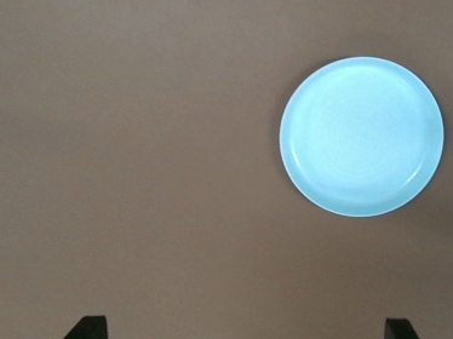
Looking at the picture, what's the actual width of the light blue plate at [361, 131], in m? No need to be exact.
Approx. 0.19 metres.
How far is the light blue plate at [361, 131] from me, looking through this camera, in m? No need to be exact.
Approx. 0.55 metres.
